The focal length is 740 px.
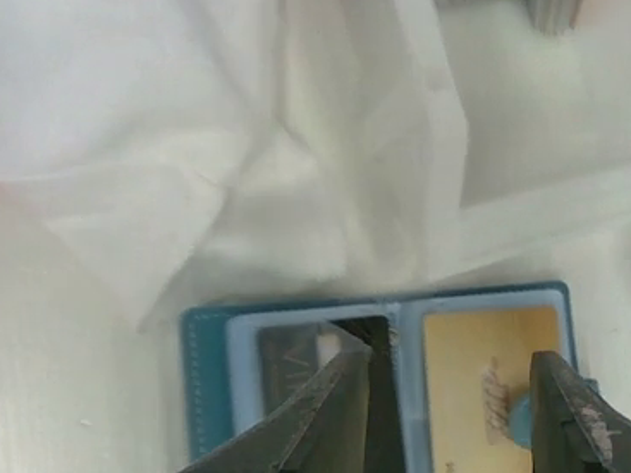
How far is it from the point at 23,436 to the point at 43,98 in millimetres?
108

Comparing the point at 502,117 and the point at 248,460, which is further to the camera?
the point at 502,117

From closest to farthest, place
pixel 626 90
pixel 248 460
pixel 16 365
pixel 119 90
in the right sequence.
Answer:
1. pixel 248 460
2. pixel 119 90
3. pixel 16 365
4. pixel 626 90

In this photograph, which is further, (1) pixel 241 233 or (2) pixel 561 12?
(2) pixel 561 12

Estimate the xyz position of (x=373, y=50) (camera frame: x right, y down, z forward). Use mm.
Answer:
(24, -72, 294)

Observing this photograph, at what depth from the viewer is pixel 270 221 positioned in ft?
0.879

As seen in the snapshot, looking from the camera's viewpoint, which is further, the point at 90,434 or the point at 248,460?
the point at 90,434

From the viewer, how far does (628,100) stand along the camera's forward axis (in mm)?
316

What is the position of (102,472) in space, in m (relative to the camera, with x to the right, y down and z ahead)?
(-0.068, 0.077, 0.255)

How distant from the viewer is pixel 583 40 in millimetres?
315

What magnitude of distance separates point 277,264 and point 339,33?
0.095 meters

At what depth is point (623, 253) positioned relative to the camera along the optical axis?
1.001 ft

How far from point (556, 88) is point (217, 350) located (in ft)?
0.587

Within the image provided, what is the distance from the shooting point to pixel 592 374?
0.294m

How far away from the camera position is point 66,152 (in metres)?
0.229

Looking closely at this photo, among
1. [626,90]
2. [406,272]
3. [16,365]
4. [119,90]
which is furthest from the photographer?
[626,90]

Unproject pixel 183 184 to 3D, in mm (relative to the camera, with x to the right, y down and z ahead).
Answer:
(-41, -16, 252)

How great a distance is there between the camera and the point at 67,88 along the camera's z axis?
22.1 cm

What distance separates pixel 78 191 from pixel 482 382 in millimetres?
152

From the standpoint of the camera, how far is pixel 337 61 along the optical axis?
0.954 ft

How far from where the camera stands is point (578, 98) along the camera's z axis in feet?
1.018

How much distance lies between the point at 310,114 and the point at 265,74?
0.125 feet

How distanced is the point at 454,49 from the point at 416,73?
0.315 ft
